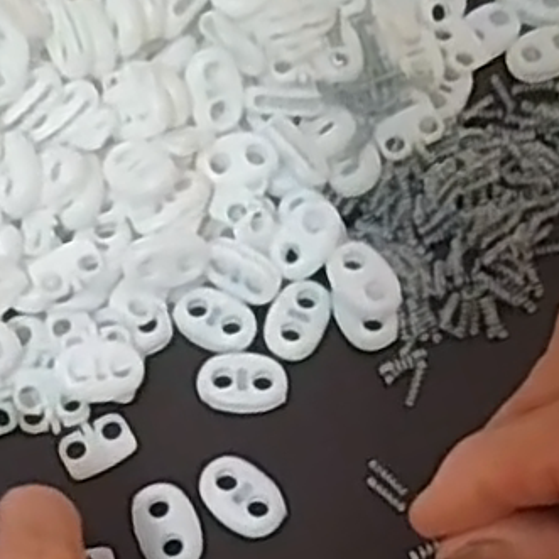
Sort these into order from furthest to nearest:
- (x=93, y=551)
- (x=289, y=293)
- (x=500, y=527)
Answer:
(x=289, y=293) > (x=93, y=551) > (x=500, y=527)

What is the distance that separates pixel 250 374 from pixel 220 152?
0.196ft

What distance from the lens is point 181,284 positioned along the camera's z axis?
28.6 centimetres

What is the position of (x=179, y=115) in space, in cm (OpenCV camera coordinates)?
(-2.6, -4.2, 28.9)

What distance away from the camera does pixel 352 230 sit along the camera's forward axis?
0.297 meters

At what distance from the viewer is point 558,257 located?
299 millimetres

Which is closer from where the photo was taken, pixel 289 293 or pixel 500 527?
pixel 500 527

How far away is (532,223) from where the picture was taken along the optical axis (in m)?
0.299

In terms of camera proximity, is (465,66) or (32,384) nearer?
(32,384)

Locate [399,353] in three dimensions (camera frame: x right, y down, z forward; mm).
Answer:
(31, 19, 283)

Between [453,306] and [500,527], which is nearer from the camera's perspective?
[500,527]

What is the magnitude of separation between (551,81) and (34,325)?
16.2cm

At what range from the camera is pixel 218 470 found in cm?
26.6

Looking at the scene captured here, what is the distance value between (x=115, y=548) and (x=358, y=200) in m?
0.114

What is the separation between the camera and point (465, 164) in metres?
0.304

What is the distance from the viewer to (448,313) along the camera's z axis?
0.944 ft

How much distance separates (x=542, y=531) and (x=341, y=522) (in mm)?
67

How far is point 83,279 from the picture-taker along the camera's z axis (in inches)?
10.76

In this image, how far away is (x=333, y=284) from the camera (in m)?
0.284

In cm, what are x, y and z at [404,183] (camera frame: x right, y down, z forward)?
(3.4, -2.6, 29.9)

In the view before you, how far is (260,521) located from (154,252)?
0.238 feet

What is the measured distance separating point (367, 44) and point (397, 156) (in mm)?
33

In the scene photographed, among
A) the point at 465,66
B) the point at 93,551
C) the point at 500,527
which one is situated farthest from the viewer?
the point at 465,66
